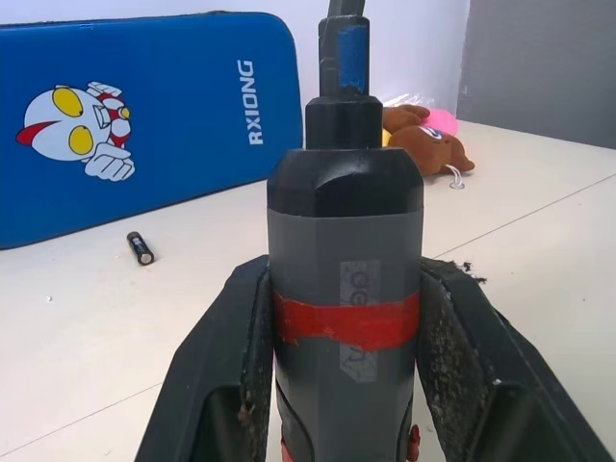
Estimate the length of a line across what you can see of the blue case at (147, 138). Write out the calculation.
Actual size ≈ 18.2 cm
Edges: (140, 18), (152, 208)
Size in the image = √((152 - 140)² + (208 - 18)²) = 190 px
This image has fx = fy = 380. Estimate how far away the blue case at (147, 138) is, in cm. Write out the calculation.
Depth = focal length · actual size / size in the image = 380 · 18.2 / 190 = 36.4 cm
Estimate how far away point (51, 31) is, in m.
0.309
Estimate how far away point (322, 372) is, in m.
0.078
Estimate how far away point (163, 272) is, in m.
0.309
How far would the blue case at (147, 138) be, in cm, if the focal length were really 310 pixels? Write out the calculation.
Depth = focal length · actual size / size in the image = 310 · 18.2 / 190 = 29.7 cm
